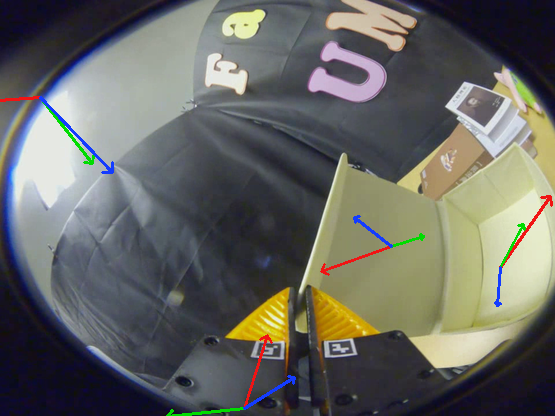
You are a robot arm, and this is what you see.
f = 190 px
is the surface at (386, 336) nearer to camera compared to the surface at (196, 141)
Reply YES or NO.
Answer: YES
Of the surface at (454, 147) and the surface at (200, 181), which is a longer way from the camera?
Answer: the surface at (200, 181)
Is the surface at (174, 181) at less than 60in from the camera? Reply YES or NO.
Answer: YES
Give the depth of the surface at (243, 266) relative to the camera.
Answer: approximately 22.9in
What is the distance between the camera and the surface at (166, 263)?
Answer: approximately 20.9in
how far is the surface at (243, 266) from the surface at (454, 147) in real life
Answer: approximately 31.3in
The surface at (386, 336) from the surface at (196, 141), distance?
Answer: approximately 40.3in
